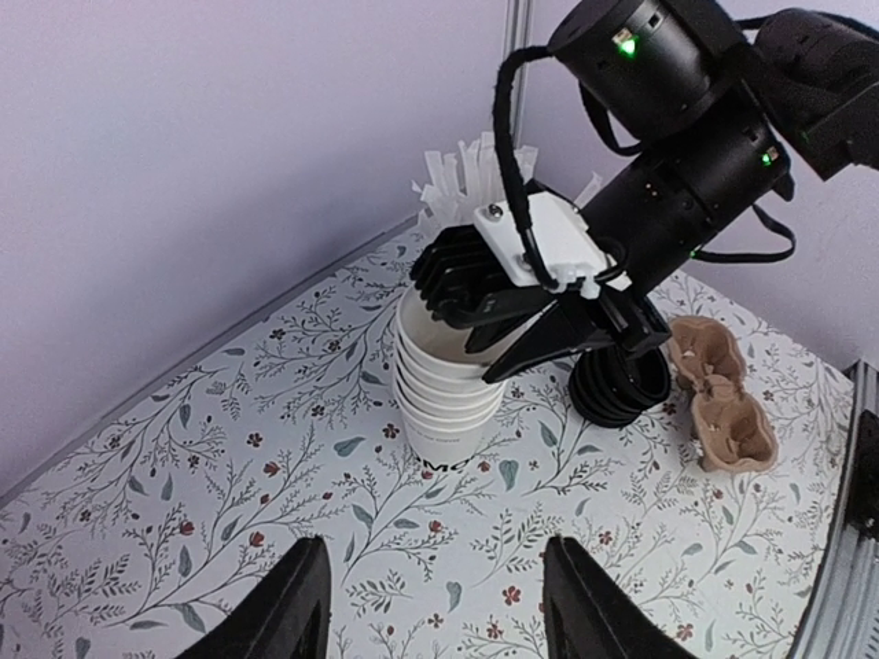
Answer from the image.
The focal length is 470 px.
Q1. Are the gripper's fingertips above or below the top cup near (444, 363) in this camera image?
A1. below

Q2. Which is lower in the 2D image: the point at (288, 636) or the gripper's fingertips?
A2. the point at (288, 636)

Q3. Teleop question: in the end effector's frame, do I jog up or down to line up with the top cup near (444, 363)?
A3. down

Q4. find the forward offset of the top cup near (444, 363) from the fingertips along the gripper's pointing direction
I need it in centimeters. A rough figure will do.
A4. 18

